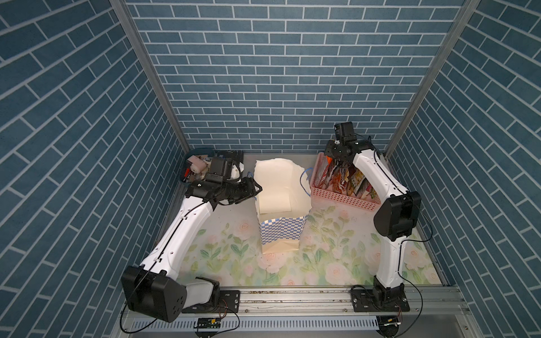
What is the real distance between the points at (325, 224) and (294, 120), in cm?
54.6
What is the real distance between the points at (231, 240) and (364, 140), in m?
0.669
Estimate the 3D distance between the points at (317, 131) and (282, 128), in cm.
19.4
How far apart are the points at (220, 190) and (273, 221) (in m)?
0.211
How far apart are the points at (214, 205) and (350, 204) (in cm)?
69.1
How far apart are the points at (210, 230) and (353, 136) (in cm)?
72.4
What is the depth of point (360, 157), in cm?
64.2
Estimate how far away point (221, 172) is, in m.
0.583
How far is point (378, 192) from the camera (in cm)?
58.8
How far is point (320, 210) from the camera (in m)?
0.997
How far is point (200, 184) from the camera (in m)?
0.537
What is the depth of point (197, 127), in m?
1.130
